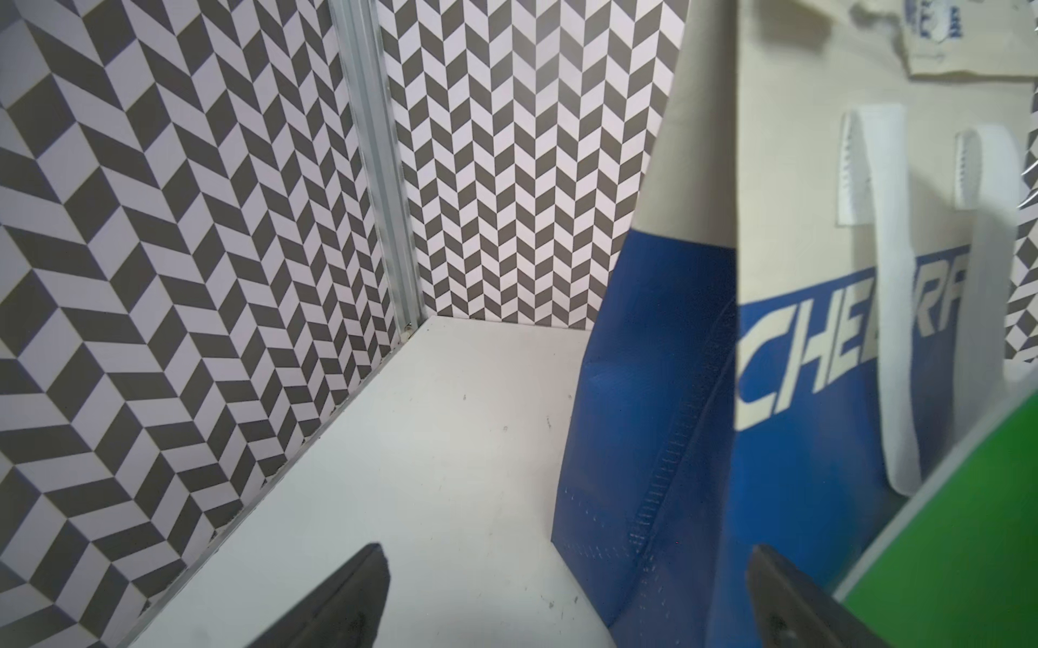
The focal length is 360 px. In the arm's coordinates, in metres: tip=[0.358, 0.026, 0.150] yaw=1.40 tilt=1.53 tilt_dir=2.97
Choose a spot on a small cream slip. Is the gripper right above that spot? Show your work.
Small cream slip: at (944, 45)
Where the gripper would land: below the picture
Offset right in the picture ≈ 0.108 m
Offset up in the picture ≈ 0.072 m
Picture right, in the arm's axes = (cos(yaw), sin(yaw)) = (cos(1.40), sin(1.40)) = (0.170, 0.985)
Picture up, in the arm's axes = (-sin(yaw), cos(yaw)) = (-0.985, 0.170)
Move = offset right × picture right + offset up × picture up = 0.108 × (0.170, 0.985) + 0.072 × (-0.985, 0.170) = (-0.053, 0.119) m
New position = tip + move = (0.358, 0.026) + (-0.053, 0.119) = (0.305, 0.145) m
Distance to move = √((-0.053)² + 0.119²) = 0.130 m
Lined up (within 0.02 m)? 0.130 ≥ 0.02, so no
